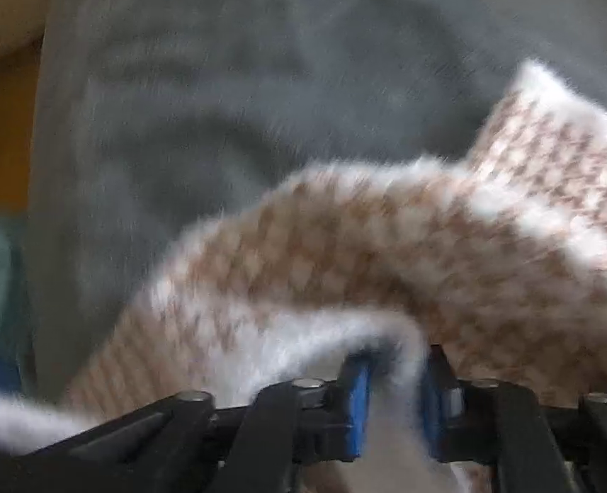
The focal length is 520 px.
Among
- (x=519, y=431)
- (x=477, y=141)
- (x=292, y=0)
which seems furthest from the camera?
(x=292, y=0)

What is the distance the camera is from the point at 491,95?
0.287 m

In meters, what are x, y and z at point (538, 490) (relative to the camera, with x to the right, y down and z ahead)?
(0.030, 0.032, 0.059)

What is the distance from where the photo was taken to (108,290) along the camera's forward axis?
308mm

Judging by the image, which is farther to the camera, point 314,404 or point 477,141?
point 477,141

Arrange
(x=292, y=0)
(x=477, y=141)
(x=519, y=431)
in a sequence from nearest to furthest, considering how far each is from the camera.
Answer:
(x=519, y=431) < (x=477, y=141) < (x=292, y=0)

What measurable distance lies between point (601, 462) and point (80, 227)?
331mm

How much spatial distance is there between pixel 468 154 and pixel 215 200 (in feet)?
0.474

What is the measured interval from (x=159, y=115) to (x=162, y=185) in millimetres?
52

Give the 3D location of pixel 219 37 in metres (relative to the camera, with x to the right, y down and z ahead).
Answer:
(-0.060, -0.141, 0.341)

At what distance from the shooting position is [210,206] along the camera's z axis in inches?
12.00

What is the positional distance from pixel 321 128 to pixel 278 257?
0.508 feet

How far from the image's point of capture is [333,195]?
16.1cm

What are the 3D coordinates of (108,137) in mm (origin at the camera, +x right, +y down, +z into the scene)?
(-136, -73, 344)

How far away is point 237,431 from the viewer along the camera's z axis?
8.2 centimetres

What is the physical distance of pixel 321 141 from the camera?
0.301 meters

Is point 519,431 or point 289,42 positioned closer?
point 519,431

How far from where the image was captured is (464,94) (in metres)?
0.290

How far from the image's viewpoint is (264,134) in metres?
0.312

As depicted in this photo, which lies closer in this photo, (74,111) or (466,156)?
(466,156)

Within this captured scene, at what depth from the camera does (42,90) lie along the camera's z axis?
1.275 ft

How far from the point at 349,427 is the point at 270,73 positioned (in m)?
0.276

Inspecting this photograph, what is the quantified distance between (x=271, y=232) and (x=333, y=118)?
0.154 meters
